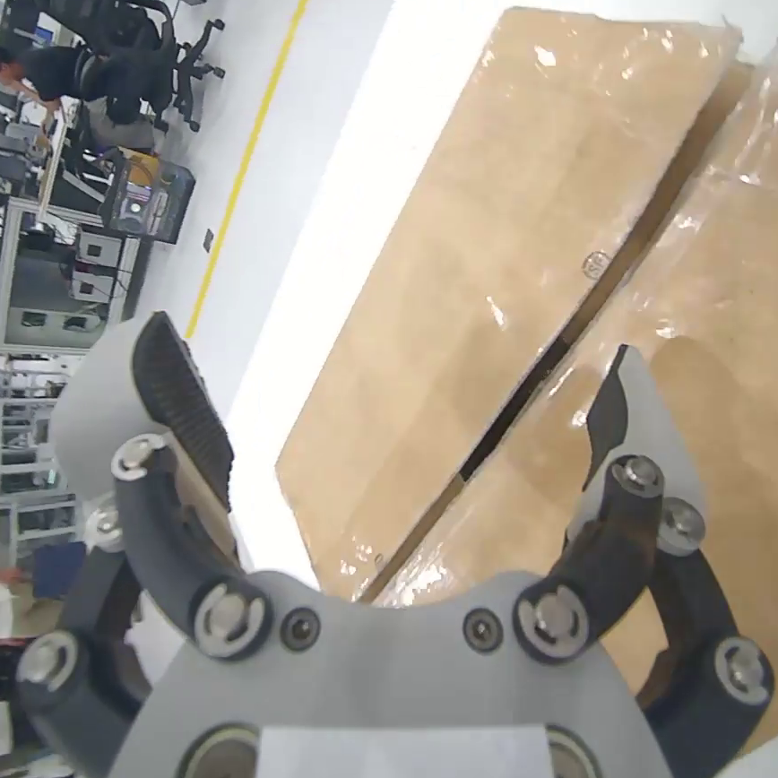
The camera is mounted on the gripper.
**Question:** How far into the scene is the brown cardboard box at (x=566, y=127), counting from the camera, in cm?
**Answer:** It's roughly 16.9 centimetres from the lens.

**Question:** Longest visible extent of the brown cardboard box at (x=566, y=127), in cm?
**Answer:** Somewhere around 31.3 centimetres.

